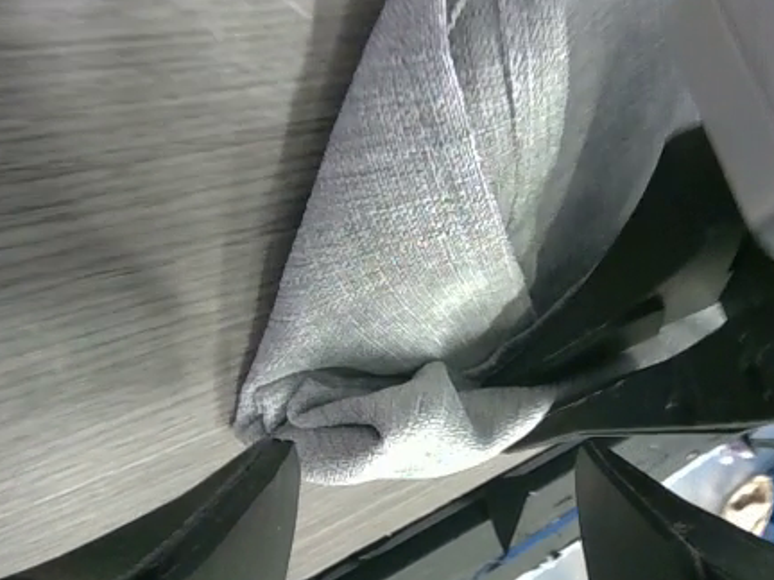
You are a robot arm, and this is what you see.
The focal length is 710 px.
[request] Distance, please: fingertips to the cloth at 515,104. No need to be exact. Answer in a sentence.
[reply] Distance from the claw tips to the cloth at 515,104 is estimated at 7 centimeters.
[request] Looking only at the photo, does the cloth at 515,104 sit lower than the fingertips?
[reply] No.
